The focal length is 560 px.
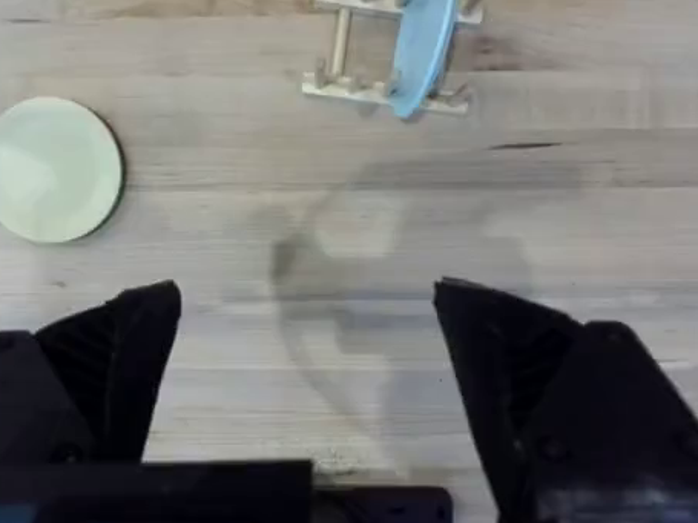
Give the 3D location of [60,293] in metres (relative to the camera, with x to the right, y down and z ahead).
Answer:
(-0.237, 0.027, 0.443)

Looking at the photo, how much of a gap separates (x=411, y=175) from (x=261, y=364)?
195 mm

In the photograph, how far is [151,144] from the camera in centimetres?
43.7

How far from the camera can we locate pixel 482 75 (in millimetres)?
445

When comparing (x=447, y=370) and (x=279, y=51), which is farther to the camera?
(x=447, y=370)

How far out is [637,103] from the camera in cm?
45.3

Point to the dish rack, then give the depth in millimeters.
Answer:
(361, 46), 436 millimeters

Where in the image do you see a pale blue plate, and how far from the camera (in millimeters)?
[428, 46], 344 millimeters

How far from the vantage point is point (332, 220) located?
0.449 metres

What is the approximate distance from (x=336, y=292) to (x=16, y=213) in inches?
10.56

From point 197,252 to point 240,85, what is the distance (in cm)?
13.8

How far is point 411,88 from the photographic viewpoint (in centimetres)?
36.4

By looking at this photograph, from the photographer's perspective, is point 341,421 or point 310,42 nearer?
point 310,42

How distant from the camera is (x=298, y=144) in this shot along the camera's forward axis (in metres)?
0.442

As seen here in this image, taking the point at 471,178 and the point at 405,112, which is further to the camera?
the point at 471,178

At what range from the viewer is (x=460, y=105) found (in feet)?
1.430

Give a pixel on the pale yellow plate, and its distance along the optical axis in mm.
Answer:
(51, 167), 433 mm

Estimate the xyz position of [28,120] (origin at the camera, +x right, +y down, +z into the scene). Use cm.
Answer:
(-25.7, -11.3, 42.8)

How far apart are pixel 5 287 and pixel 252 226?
21.1cm

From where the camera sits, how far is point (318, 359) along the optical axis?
0.459 metres
